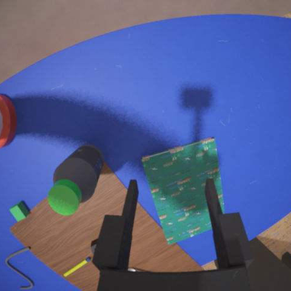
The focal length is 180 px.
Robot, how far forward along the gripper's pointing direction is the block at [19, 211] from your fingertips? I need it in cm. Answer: Around 0.6 cm to go.
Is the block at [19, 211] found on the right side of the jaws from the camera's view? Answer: No.
